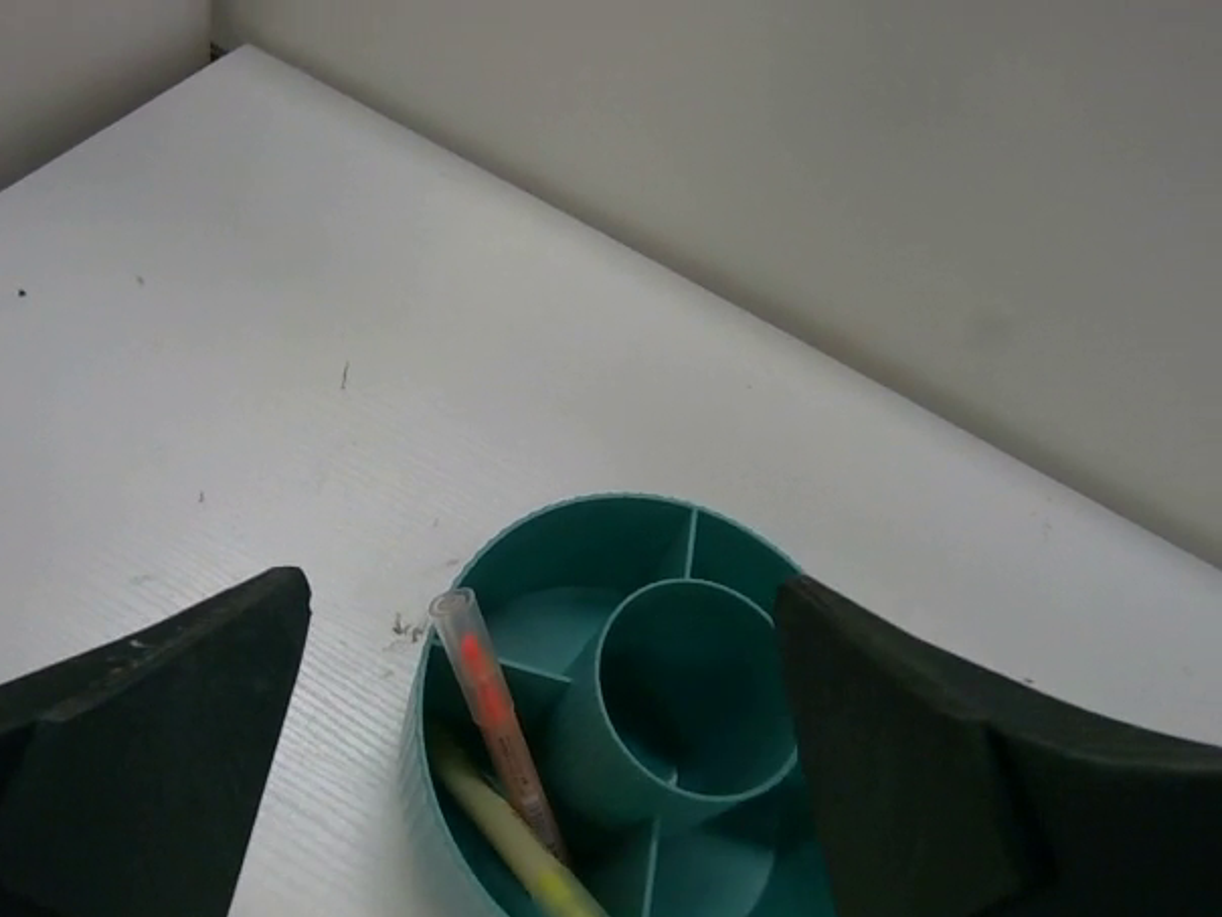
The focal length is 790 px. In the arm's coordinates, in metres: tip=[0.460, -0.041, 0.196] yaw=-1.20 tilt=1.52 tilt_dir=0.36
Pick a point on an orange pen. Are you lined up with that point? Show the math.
Orange pen: pixel (456, 612)
Spot straight below the gripper: (406, 817)
Gap right in the image ≈ -0.005 m, after correcting for the viewing angle (in raw pixels, the point is right of the landing spot)
Gap up in the image ≈ 0.028 m
Image right, in the arm's axes = (cos(yaw), sin(yaw)) = (cos(-1.20), sin(-1.20)) = (0.362, -0.932)
Image up, in the arm's axes = (-sin(yaw), cos(yaw)) = (0.932, 0.362)
Move = gap right · image right + gap up · image up = -0.005 · (0.362, -0.932) + 0.028 · (0.932, 0.362) = (0.024, 0.015) m
Goal = tip + move = (0.460, -0.041) + (0.024, 0.015) = (0.484, -0.026) m
Length of the move = √(0.024² + 0.015²) = 0.028 m
Lined up (within 0.02 m)? 0.028 ≥ 0.02, so no
